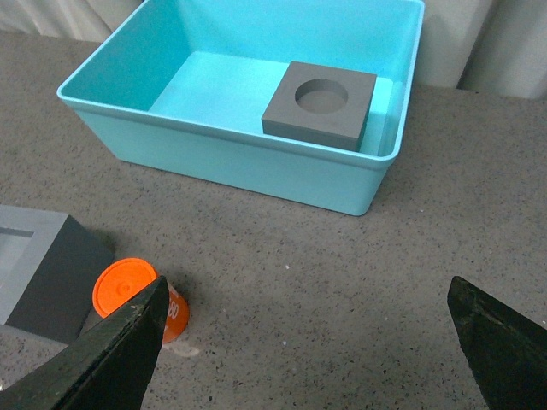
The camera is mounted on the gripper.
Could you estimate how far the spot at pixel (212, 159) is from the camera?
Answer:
32.9 cm
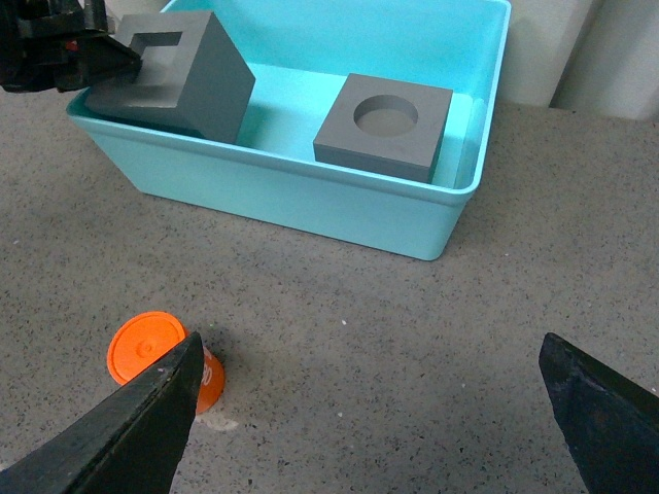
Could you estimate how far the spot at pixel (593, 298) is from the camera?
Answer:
31.3 cm
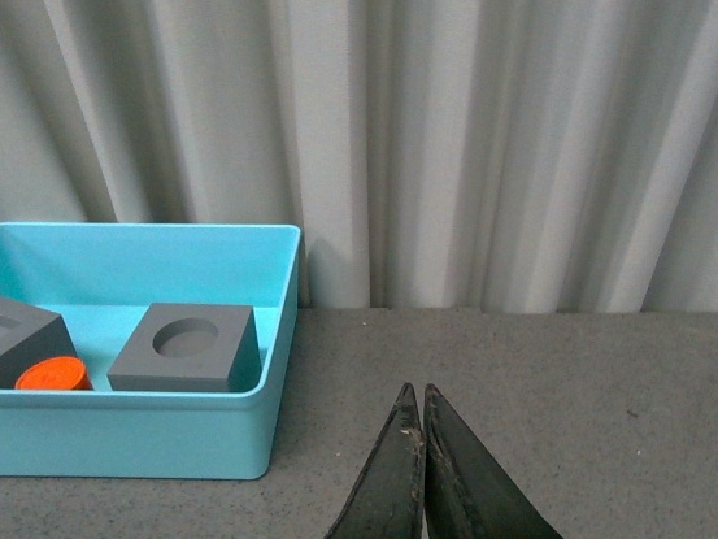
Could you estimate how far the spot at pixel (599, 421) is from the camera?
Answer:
44.1 cm
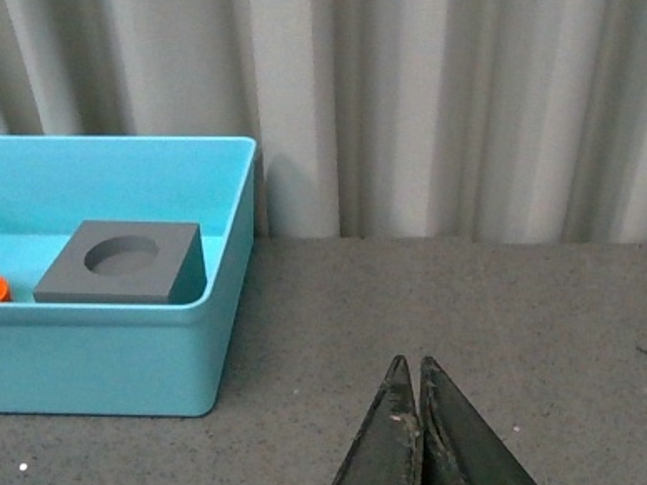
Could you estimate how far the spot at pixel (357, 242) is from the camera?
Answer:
62.5 cm
